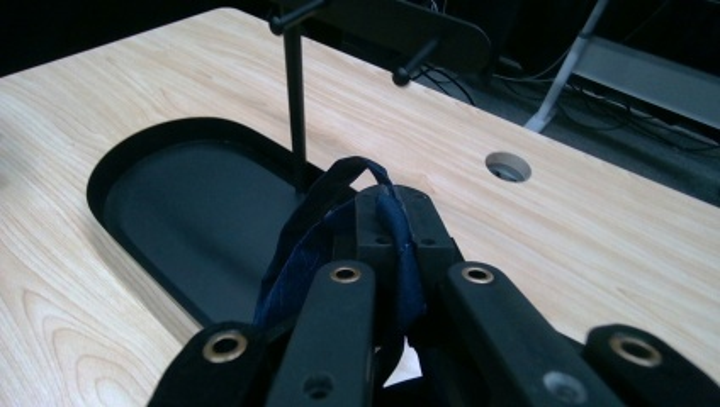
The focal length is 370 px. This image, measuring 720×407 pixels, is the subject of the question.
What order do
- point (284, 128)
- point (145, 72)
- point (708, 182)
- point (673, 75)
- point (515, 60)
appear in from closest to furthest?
1. point (284, 128)
2. point (145, 72)
3. point (673, 75)
4. point (708, 182)
5. point (515, 60)

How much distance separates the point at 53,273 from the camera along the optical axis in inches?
10.82

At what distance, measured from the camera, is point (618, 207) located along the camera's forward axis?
366 millimetres

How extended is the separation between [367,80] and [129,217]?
329mm

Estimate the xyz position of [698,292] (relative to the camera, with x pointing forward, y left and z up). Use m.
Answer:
(0.305, -0.282, -0.075)

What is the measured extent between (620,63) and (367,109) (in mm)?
1275

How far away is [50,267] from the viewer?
27.8cm

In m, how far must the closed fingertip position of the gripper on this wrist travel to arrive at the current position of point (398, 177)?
0.265

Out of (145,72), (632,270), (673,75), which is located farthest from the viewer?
(673,75)

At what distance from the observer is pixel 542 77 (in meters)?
1.689

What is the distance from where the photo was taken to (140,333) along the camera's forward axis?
0.820 ft

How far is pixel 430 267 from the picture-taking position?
0.255 ft

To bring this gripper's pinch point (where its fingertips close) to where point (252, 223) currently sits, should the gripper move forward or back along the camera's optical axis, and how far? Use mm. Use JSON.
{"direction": "forward", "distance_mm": 205}

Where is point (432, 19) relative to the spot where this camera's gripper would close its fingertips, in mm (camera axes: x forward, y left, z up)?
(62, -26, 94)

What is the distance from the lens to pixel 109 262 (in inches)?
11.19

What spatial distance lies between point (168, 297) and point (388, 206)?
239 millimetres

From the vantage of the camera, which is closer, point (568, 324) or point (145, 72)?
point (568, 324)

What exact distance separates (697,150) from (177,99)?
194.9 centimetres

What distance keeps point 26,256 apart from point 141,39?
379 millimetres

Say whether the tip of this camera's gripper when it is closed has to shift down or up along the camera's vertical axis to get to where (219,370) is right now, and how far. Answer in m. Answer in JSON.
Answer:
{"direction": "down", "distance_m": 0.018}

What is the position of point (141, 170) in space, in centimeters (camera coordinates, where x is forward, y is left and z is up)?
(35.0, 20.7, 3.1)

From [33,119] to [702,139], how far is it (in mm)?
2130

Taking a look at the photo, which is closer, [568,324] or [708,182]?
[568,324]

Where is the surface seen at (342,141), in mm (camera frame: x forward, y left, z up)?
(405, 19, 68)

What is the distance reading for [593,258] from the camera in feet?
1.052

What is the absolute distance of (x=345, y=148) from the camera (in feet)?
1.308

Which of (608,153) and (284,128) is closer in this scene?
(284,128)
